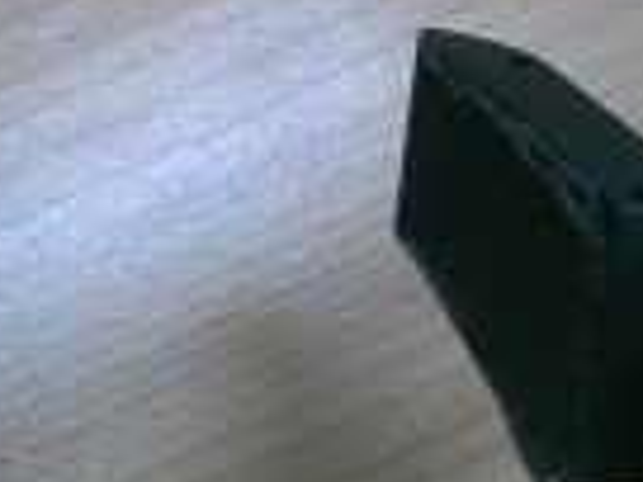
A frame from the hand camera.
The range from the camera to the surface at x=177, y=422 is 0.112 m.
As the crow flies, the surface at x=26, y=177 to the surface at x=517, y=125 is 0.056 m.
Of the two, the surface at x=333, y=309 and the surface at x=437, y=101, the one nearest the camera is the surface at x=437, y=101.
